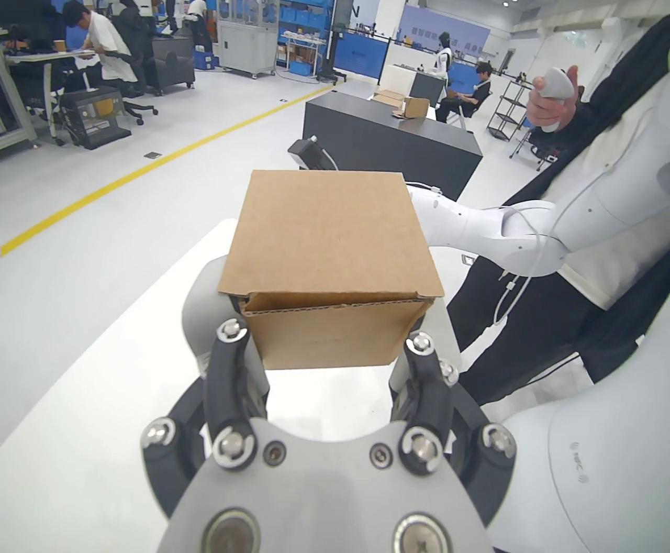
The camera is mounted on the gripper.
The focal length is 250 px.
Camera-to-point at (276,412) range (cm)?

43.2 centimeters

Does the camera see the carton at (330,273) from a shorter distance than the point at (275,78)? True or false?

true

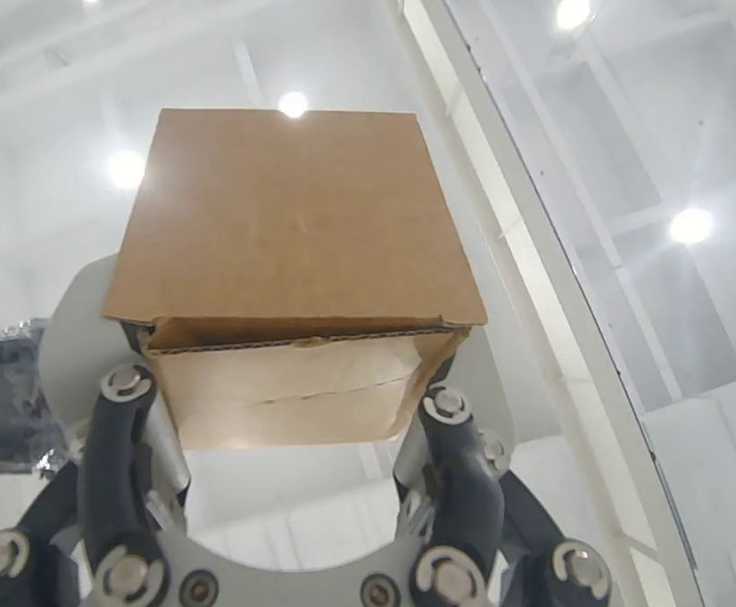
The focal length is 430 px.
Camera-to-point at (109,189) range (cm)?

609.3 centimeters

Does the camera see the point at (698,291) from a shorter distance than the point at (720,545)? True or false?

false

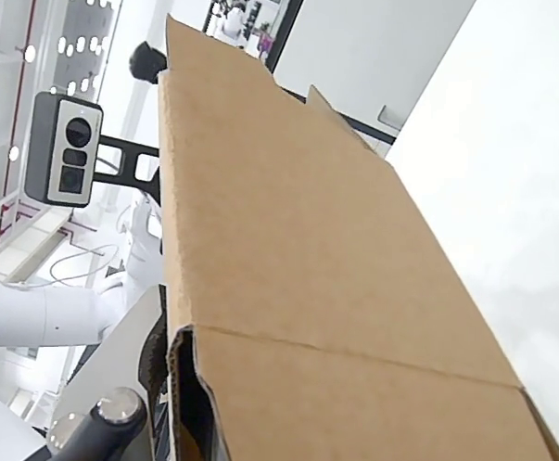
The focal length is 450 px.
Camera-to-carton at (321,304) range (cm)?

9.7 centimeters

Does the camera see the point at (138,5) from a shorter distance than the point at (411,440)? True or false?

false

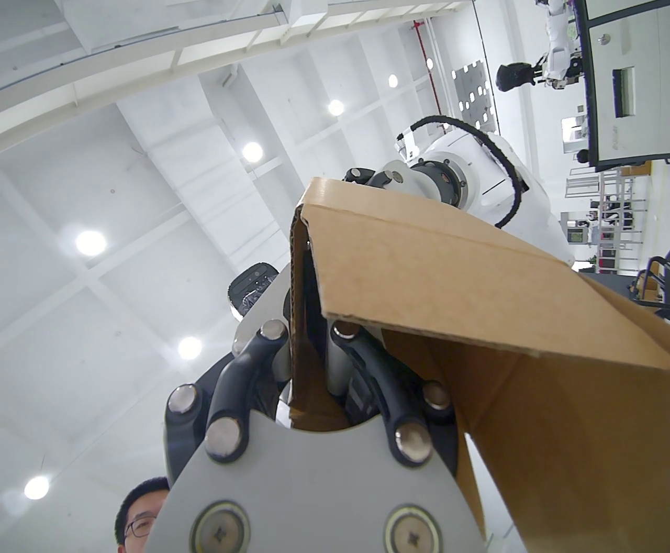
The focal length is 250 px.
Camera-to-point at (331,240) range (cm)?

8.8 centimeters

Does the camera see the carton at (471,292) from a shorter distance than the point at (368,526)? True or false?

false

